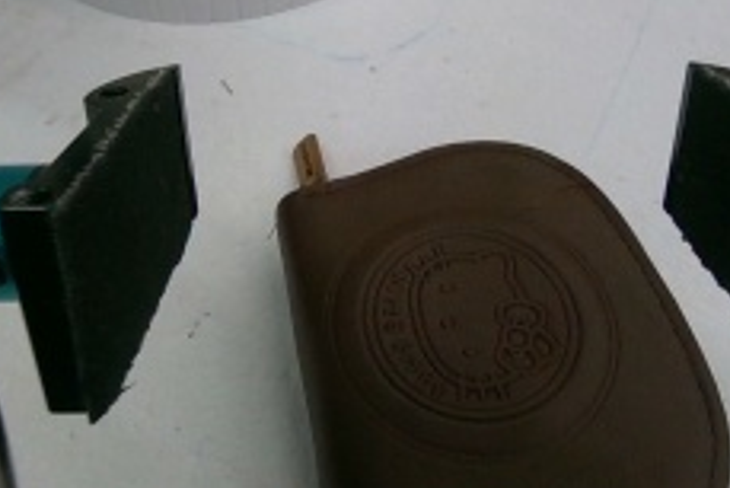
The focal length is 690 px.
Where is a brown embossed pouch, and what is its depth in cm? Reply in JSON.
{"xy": [514, 406], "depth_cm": 13.6}
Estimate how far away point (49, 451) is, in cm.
15.7
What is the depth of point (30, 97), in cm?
23.4
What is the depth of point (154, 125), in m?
0.102
